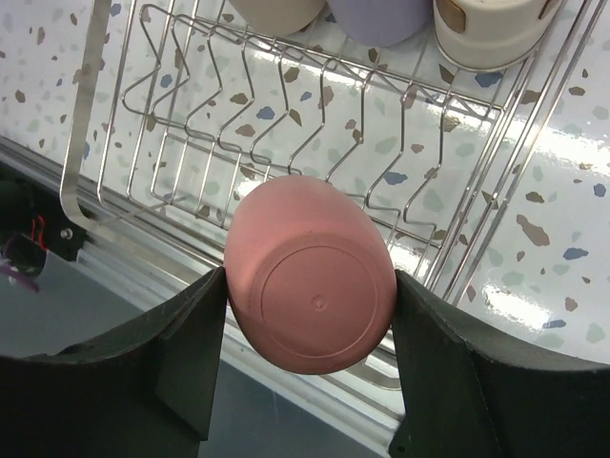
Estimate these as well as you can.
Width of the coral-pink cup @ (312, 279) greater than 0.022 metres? Yes.
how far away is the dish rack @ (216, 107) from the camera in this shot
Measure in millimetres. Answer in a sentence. Along the camera's viewing axis, the dish rack @ (216, 107) is 369 millimetres out.
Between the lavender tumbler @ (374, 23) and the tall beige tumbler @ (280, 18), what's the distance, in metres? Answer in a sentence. In the real scene, the lavender tumbler @ (374, 23) and the tall beige tumbler @ (280, 18) are separated by 0.076 metres, point to point.
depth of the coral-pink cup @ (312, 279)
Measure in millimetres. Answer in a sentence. The camera is separated from the coral-pink cup @ (312, 279) by 116 millimetres.
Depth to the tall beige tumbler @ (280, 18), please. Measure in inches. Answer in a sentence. From the lens, the tall beige tumbler @ (280, 18) is about 11.1 inches away.
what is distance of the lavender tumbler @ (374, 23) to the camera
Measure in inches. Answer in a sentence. The lavender tumbler @ (374, 23) lies at roughly 9.9 inches from the camera.
